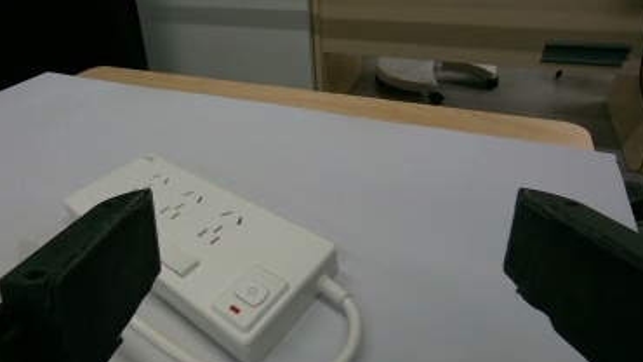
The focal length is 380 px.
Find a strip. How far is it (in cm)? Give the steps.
Location: (209, 248)
Endpoints: (155, 291), (235, 195)
Size in pixels = sqrt((235 - 155)^2 + (291 - 195)^2) = 125 px
Real size ≈ 8.7 cm
Depth = focal length * real size / size in pixels = 380 * 8.7 / 125 = 26.4 cm
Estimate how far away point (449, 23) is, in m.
1.319
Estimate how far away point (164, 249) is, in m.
0.249
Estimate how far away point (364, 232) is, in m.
0.285
